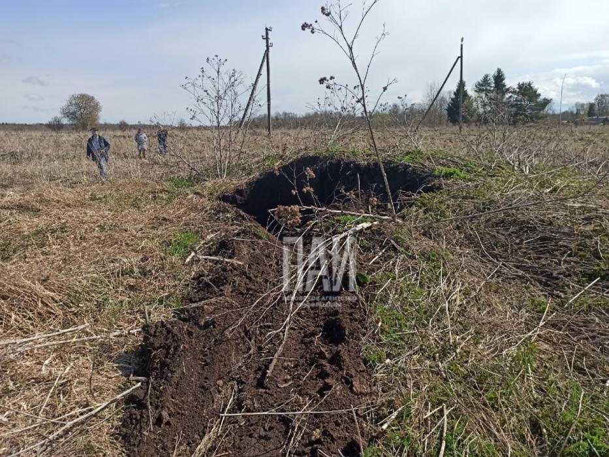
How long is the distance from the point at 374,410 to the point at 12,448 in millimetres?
2041

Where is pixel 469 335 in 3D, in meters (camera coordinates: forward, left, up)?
(2.82, -1.21, -0.78)

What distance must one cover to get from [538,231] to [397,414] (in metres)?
2.78

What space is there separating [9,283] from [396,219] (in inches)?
148

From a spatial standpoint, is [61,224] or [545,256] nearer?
[545,256]

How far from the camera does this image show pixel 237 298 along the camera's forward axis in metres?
3.48

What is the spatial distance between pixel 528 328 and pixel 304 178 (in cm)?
526

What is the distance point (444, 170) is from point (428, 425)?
4014mm

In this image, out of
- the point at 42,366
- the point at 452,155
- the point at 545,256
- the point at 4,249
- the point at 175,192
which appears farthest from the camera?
the point at 175,192

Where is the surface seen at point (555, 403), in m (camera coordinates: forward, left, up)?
(2.26, -1.47, -1.02)

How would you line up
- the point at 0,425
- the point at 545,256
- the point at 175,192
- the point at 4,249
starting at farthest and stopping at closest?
the point at 175,192, the point at 4,249, the point at 545,256, the point at 0,425

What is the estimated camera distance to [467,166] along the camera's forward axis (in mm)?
5703

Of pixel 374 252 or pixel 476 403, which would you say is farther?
pixel 374 252

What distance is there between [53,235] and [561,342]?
5691 millimetres

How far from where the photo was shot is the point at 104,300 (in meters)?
3.54

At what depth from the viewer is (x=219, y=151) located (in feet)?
30.6

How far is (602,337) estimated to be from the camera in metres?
2.74

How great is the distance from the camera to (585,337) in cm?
279

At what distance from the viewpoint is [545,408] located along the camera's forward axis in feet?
7.34

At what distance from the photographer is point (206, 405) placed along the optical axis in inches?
93.4

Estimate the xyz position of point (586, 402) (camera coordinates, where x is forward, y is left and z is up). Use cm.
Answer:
(226, -165, -102)

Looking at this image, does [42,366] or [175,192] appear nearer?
[42,366]

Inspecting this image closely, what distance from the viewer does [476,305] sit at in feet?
10.3
